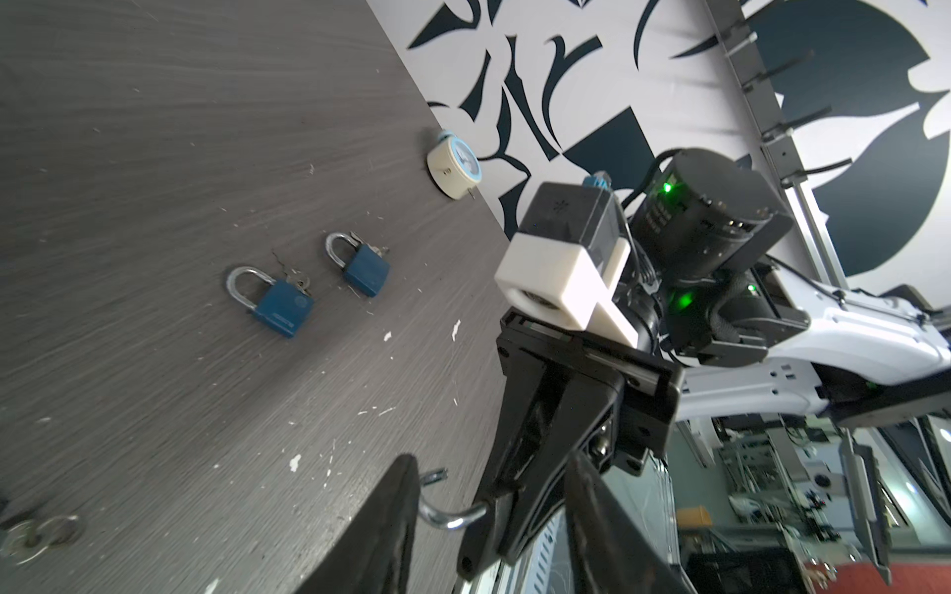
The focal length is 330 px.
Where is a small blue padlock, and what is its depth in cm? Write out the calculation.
Pixel: (368, 269)
Edge pixels: (345, 280), (364, 242)
Size in pixels = sqrt((364 - 345)^2 + (280 - 242)^2) = 42 px
Actual size ≈ 4.7 cm
Depth = focal length * actual size / size in pixels = 330 * 4.7 / 42 = 36.9 cm
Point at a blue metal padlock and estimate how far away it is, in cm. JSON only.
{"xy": [282, 310], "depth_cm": 27.2}
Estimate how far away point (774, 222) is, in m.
0.178
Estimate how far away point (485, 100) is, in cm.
64.7
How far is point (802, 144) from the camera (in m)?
0.504
